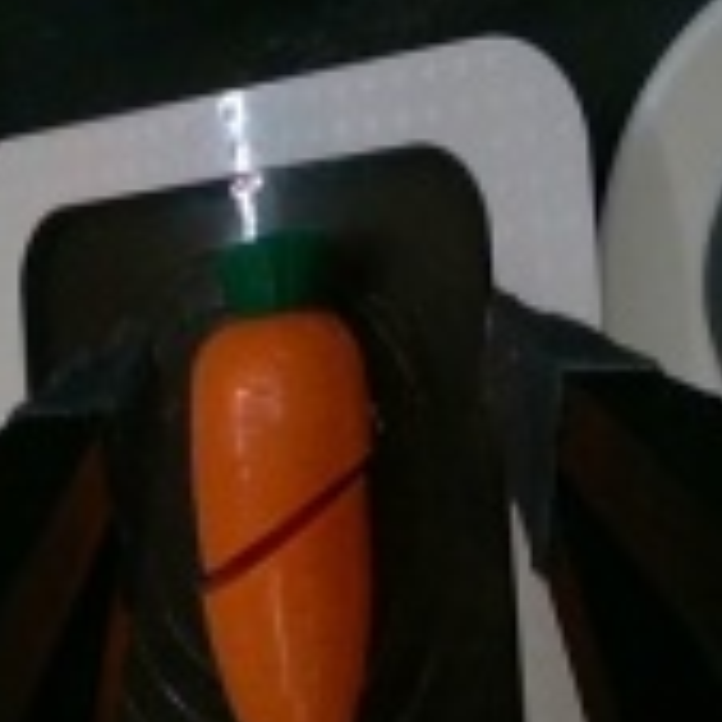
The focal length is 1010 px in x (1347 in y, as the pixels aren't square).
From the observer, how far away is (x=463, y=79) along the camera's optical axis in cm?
20.1

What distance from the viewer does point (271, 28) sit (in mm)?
235

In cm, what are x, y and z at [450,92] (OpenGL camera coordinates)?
(1.8, 4.1, -20.2)

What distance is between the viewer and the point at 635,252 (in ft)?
0.68

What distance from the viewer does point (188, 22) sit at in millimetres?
242

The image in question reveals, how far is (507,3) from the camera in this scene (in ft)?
0.71

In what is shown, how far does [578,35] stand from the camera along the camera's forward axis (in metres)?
0.21

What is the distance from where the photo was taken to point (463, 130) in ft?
0.66

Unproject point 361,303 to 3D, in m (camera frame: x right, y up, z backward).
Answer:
(0.000, 0.010, -0.221)

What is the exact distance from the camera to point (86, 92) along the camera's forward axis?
254mm

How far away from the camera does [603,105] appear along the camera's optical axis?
21.1 centimetres

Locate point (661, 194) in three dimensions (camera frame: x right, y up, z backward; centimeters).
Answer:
(6.0, 2.5, -20.5)
